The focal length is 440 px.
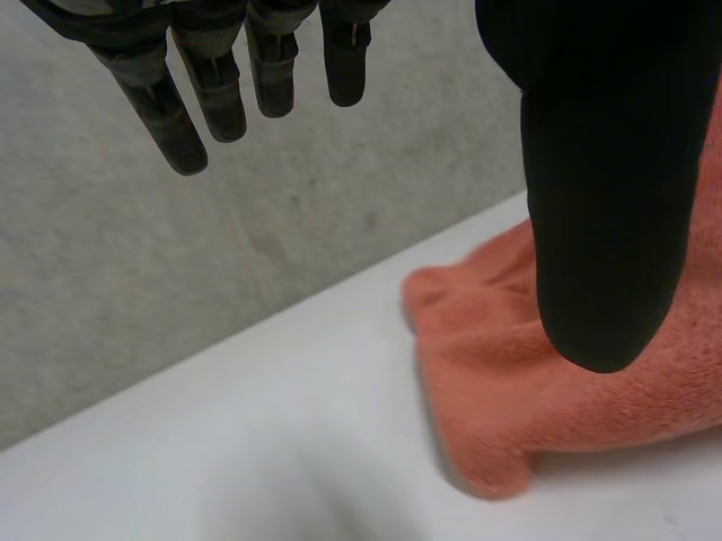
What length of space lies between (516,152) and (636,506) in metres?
0.78

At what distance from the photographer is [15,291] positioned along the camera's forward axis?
0.53 metres

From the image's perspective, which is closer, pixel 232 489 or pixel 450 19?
pixel 232 489

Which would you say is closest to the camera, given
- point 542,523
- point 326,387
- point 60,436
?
point 542,523

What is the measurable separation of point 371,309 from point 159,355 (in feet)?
1.00

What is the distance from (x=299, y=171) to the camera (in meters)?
0.68

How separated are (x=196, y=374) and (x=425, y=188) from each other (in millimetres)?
490

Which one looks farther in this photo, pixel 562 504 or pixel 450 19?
pixel 450 19

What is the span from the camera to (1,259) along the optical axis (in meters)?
0.52

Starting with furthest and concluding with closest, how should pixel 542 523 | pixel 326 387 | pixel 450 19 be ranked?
pixel 450 19
pixel 326 387
pixel 542 523

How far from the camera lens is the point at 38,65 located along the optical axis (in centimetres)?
51.7

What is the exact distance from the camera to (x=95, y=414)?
0.55 meters

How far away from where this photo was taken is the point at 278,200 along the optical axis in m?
0.67

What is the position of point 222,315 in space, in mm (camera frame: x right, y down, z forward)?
(-205, 60, 652)

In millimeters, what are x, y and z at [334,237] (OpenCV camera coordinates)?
(-45, -60, 723)

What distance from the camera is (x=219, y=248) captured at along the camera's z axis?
0.64 m

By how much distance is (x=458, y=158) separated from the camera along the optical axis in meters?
0.82

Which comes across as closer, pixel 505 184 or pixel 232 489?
pixel 232 489

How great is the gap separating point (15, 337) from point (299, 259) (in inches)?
14.87

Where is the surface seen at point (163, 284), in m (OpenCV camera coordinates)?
(-0.274, 0.014, 0.608)

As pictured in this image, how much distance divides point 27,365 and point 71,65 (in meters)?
0.37

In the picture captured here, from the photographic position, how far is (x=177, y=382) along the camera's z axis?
1.839 feet

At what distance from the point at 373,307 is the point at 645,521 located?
389 mm
